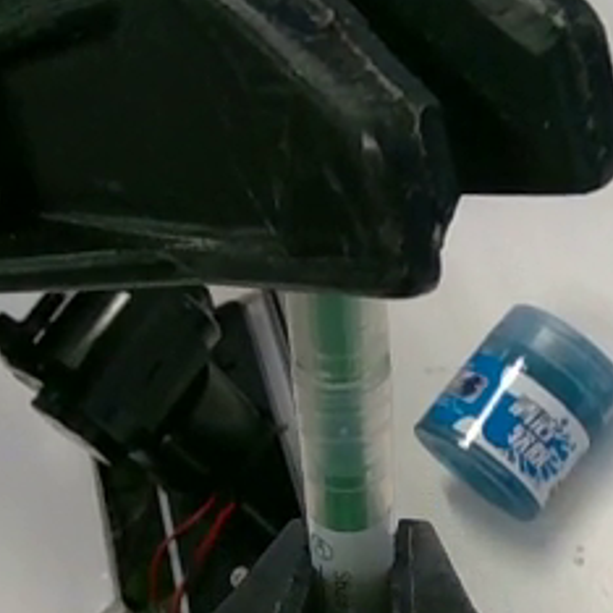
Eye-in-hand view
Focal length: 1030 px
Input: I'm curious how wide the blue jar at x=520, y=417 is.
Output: It's about 7.7 centimeters across.
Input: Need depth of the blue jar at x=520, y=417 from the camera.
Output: 41.5 centimeters.
